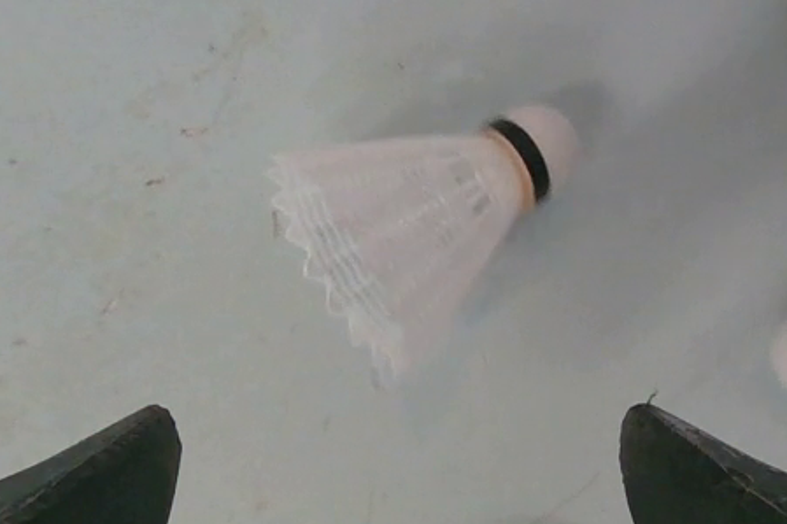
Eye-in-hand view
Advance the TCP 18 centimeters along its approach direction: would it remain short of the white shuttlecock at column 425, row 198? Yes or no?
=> No.
